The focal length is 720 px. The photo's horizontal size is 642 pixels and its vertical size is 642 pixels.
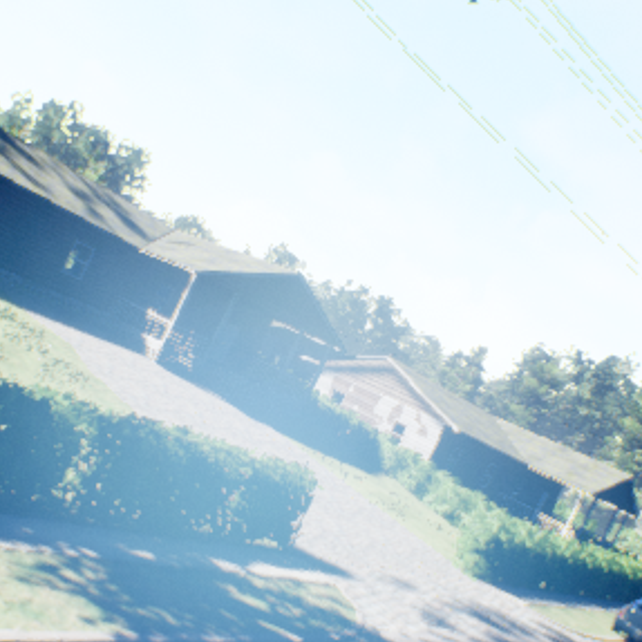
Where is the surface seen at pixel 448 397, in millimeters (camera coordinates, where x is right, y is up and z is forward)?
(8150, -5074, 45699)

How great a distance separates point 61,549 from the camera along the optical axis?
10.1m

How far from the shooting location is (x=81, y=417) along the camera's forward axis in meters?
11.4

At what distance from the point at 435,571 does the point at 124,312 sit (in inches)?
790

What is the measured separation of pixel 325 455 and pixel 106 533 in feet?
67.8

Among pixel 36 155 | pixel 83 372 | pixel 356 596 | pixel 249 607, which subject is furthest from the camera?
pixel 36 155

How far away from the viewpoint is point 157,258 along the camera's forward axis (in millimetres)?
32140

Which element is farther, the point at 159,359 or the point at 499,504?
the point at 499,504

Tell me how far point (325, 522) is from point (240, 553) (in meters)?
6.75

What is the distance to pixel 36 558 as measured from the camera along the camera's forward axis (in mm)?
9405

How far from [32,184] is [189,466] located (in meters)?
20.4

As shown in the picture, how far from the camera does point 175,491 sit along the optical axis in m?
13.2

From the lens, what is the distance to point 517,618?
20.3 metres

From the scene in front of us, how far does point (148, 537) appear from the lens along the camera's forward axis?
1228 cm

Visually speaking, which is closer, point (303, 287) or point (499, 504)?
point (303, 287)

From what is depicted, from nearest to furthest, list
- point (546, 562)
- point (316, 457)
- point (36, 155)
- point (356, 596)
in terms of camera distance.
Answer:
point (356, 596) → point (546, 562) → point (316, 457) → point (36, 155)

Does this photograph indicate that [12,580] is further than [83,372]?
No

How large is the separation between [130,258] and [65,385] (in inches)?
601

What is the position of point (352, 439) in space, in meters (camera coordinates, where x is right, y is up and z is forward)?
(1.76, -6.88, 40.19)

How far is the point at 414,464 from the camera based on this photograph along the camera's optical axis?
36.5m

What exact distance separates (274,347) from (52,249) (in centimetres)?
2110

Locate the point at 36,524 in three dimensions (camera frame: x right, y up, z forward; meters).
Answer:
(-4.27, -3.10, 10.57)

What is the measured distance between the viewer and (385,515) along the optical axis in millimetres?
25735
